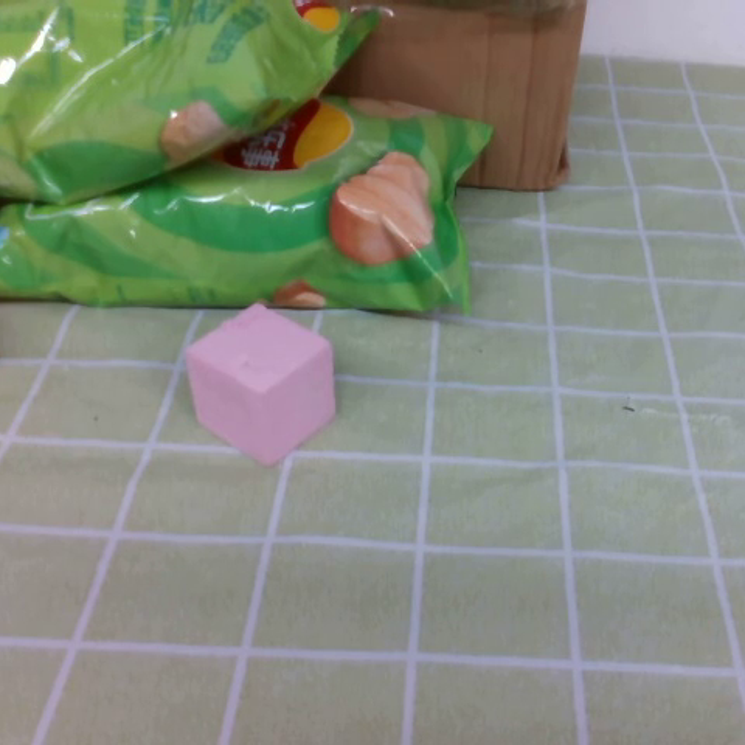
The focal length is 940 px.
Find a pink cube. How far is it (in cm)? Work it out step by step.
Pixel: (261, 368)
Edge pixels: (204, 425), (322, 337)
Apparent span = √((322 − 204)² + (425 − 337)²) = 147 px
True span ≈ 5.3 cm
Distance = focal length × true span / apparent span = 940 × 5.3 / 147 = 33.9 cm
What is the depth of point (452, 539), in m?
0.306
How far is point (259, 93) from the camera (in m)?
0.300
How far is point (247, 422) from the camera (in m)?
0.315
